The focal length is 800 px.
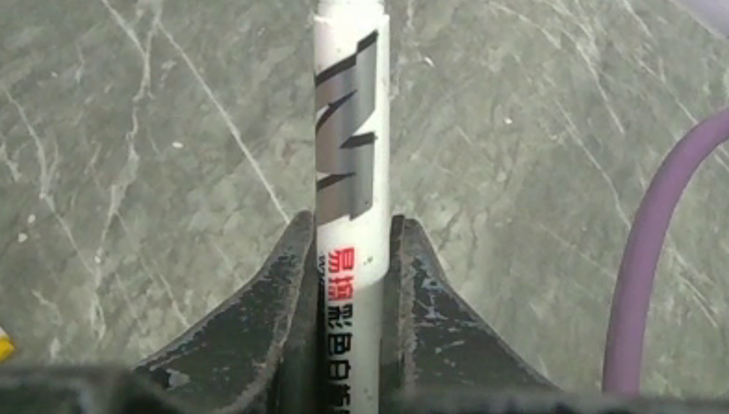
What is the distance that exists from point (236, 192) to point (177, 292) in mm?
67

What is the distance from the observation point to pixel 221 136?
0.450 meters

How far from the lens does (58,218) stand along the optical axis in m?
0.394

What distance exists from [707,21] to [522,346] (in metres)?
0.449

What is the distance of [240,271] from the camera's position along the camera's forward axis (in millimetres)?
415

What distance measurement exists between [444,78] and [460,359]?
0.466m

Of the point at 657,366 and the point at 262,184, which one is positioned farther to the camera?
the point at 657,366

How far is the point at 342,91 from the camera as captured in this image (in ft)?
0.330

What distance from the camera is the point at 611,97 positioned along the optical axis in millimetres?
590

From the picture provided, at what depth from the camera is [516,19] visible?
594mm

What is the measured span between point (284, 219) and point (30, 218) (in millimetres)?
126

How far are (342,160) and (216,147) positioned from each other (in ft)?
1.155

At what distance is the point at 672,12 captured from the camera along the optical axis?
67.8 centimetres

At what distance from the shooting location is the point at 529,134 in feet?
1.768

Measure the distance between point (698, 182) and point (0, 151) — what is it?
0.459 m

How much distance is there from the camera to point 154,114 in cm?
44.1

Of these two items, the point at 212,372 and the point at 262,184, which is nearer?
the point at 212,372

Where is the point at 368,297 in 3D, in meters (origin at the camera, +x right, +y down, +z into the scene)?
(0.001, 0.012, 0.107)

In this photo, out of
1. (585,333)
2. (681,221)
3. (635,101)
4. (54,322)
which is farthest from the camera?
(635,101)

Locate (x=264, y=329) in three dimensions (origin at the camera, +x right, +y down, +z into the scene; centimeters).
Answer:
(-1.1, 1.3, 9.1)

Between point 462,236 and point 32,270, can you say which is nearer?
point 32,270

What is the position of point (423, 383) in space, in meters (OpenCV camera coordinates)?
(0.006, 0.016, 0.076)

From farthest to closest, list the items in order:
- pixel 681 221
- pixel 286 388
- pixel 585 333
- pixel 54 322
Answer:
pixel 681 221 → pixel 585 333 → pixel 54 322 → pixel 286 388
